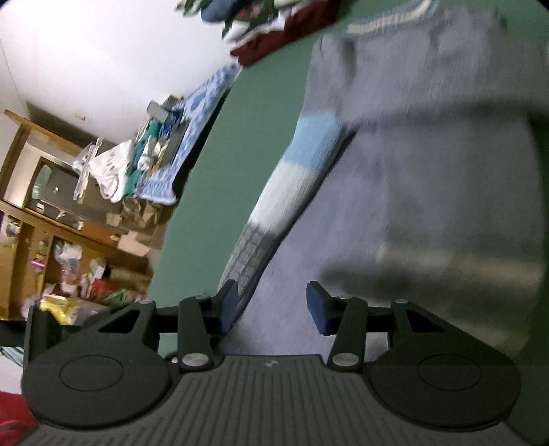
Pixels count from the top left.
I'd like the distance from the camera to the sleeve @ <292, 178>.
about 23.5 centimetres
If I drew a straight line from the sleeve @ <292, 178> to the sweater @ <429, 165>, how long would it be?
about 12.4 centimetres
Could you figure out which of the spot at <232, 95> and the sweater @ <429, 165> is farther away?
the spot at <232, 95>
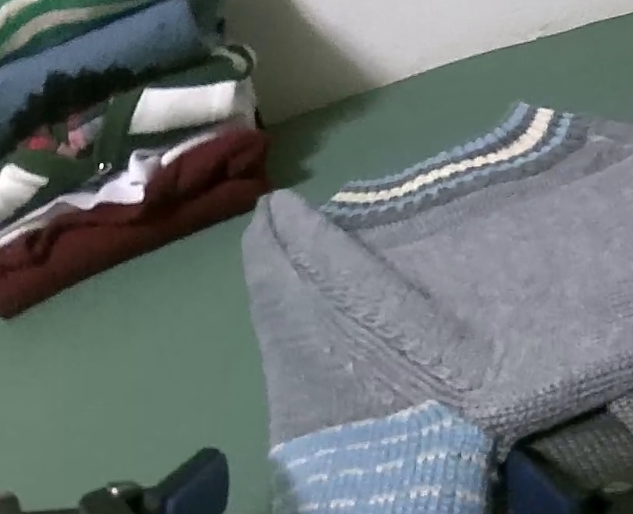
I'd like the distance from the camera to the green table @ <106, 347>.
about 31.3 centimetres
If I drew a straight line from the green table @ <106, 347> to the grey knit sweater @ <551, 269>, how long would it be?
about 24.1 centimetres
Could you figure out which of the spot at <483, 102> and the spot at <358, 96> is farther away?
the spot at <358, 96>
